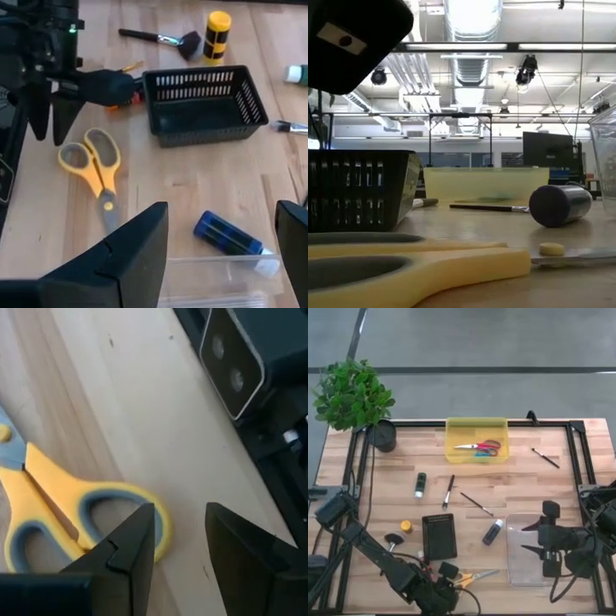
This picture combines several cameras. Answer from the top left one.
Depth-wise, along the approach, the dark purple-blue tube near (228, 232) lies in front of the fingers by 19.8 cm.
